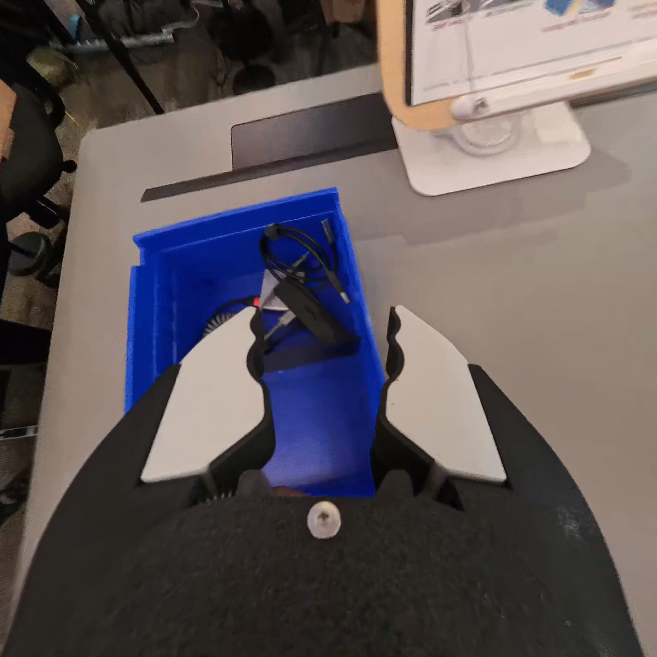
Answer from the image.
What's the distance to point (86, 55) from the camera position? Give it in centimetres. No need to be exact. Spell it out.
one hundred eighty-two centimetres
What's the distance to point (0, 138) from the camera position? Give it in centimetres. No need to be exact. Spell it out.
thirty-nine centimetres
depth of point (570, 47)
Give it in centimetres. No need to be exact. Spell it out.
twenty-two centimetres
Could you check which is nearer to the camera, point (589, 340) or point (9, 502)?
point (589, 340)
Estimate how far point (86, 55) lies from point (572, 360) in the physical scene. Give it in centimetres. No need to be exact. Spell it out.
three hundred two centimetres
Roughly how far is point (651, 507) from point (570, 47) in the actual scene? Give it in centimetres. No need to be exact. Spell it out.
forty centimetres
